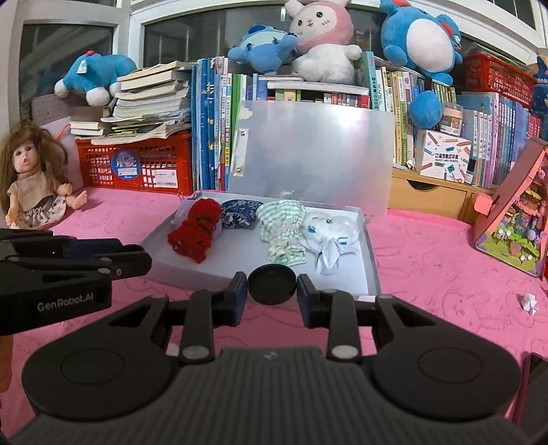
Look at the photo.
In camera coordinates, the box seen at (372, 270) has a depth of 0.280 m.
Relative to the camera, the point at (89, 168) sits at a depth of 0.574 m.
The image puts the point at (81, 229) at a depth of 0.384 m.
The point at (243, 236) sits 0.394 m from the camera.
